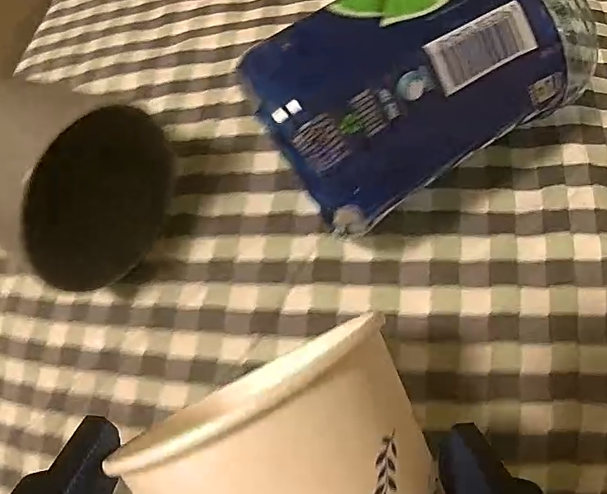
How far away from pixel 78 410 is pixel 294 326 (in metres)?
0.09

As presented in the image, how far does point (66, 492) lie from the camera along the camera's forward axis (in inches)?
3.01

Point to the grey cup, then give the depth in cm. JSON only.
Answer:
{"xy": [52, 184], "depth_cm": 19.9}

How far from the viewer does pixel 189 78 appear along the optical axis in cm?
22.9

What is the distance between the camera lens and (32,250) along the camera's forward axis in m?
0.16

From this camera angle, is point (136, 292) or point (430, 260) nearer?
point (430, 260)

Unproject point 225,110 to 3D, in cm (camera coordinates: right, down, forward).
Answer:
(-3.4, -6.0, 21.5)

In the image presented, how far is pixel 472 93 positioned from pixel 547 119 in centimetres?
6.5

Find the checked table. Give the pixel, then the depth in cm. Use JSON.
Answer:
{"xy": [569, 315], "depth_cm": 14.6}

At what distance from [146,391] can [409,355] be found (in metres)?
0.09

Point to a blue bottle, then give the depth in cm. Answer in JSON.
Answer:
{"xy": [420, 83], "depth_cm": 12.7}

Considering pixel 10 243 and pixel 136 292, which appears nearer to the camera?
pixel 10 243

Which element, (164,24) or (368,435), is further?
(164,24)

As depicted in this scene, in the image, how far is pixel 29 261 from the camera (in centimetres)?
14.5

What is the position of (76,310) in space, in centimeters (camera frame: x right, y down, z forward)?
(-9.2, 2.5, 19.0)

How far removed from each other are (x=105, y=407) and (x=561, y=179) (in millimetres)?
186

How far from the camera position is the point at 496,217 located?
166mm

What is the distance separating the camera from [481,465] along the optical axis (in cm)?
8.6

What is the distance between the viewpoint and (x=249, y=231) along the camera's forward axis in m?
0.19

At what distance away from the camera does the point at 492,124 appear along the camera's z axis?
0.14 metres
